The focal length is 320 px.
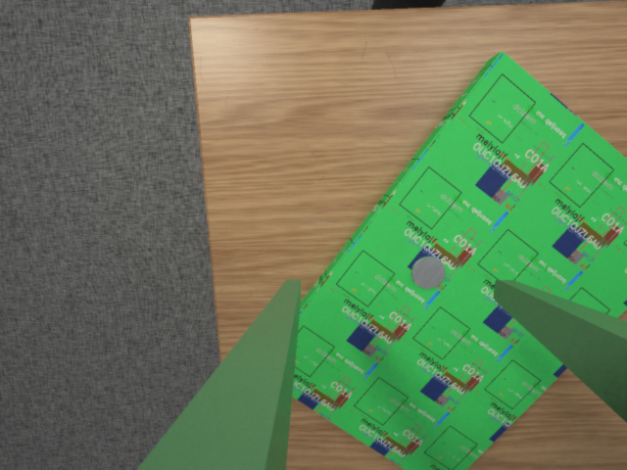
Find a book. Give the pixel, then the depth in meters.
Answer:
[484, 226], 0.199 meters

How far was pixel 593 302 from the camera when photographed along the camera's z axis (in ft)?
0.683

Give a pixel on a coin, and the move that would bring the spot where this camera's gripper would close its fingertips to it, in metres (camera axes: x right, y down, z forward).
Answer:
(428, 272), offset (0.039, 0.002, 0.075)

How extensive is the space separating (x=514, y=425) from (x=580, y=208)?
0.167 m

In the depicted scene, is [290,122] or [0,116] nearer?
[290,122]

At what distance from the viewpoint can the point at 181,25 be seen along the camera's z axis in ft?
2.675

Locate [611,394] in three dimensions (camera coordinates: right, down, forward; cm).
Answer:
(7.1, 3.8, 7.7)

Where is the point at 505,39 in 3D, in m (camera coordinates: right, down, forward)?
(0.114, -0.117, 0.192)

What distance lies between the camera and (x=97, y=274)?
0.946 meters

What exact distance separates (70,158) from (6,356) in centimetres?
66.7

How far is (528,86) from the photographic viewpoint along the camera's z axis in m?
0.183

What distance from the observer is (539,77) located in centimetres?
19.6

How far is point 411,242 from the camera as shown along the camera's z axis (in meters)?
0.201

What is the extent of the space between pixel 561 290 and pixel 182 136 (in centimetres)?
88.9

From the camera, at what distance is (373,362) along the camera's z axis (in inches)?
8.57

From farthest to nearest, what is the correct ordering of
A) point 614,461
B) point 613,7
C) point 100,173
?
point 100,173 > point 614,461 > point 613,7

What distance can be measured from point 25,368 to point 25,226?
458mm

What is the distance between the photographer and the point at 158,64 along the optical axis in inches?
32.80

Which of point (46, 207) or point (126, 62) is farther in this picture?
point (46, 207)
